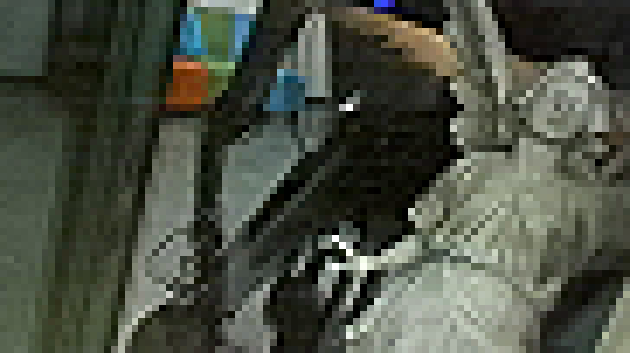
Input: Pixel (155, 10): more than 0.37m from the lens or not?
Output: yes
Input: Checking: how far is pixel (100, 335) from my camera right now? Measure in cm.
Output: 112.7cm
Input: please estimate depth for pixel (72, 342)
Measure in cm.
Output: 112.2cm
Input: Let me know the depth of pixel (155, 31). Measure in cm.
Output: 84.7cm
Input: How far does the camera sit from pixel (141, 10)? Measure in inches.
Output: 32.5in
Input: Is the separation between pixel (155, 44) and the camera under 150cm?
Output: yes
